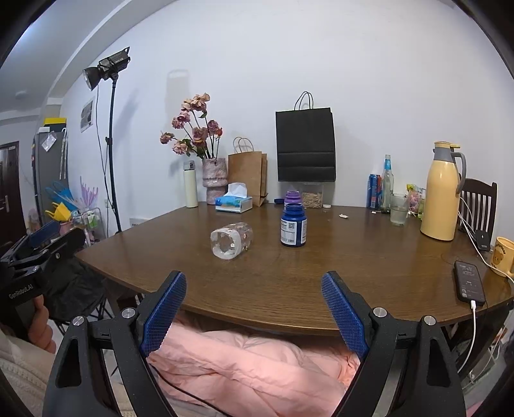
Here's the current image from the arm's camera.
Q: Printed on a clear overhead transparency and flipped over, which side of the flower vase would the blue jar at <293, 222> show up on, right or left?
A: Left
Q: If the flower vase and the blue jar at <293, 222> swapped places, would the flower vase end up farther right in the picture?
A: Yes
